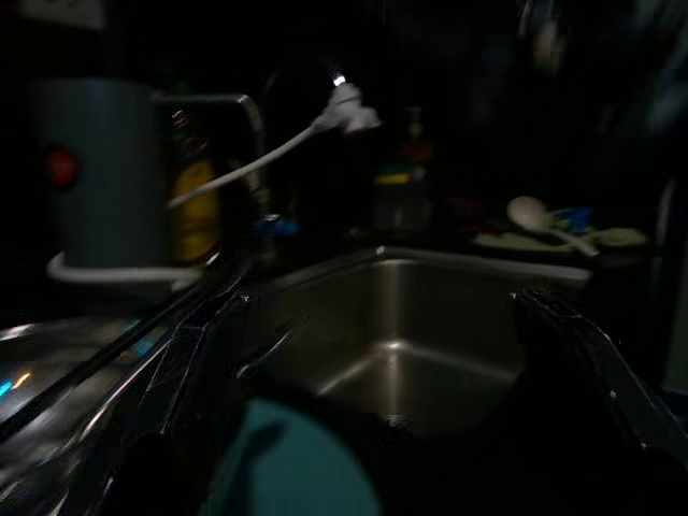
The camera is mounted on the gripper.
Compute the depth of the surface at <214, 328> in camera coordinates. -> 8.5 centimeters.
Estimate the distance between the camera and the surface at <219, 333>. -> 8.6 centimeters.
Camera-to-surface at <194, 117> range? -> 59.9 centimeters.
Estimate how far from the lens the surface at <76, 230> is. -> 45.6 centimeters.
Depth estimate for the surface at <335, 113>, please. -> 56.4 centimeters.
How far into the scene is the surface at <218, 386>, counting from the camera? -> 8.3 centimeters.
